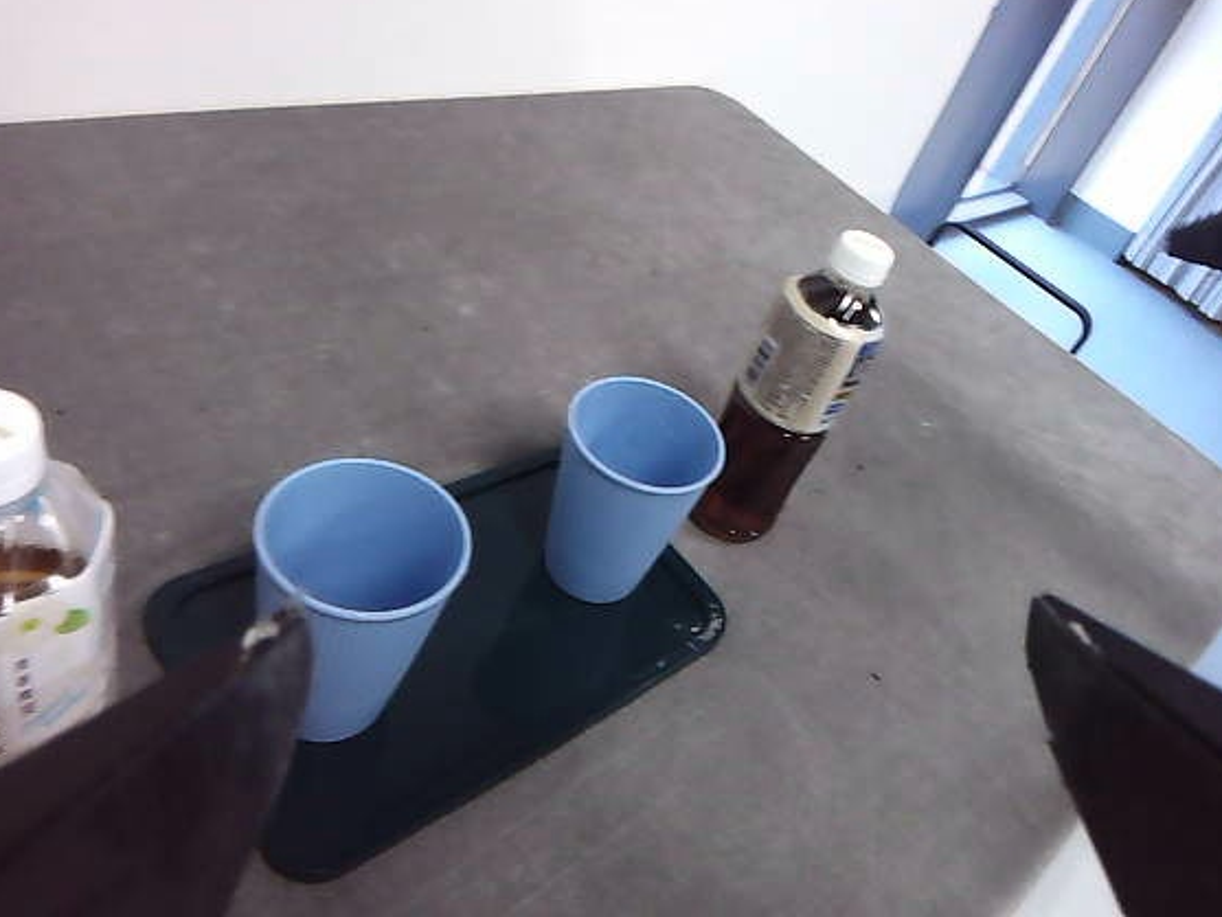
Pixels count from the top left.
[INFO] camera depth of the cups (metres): 0.458
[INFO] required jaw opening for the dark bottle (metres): 0.060
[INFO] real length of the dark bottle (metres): 0.209
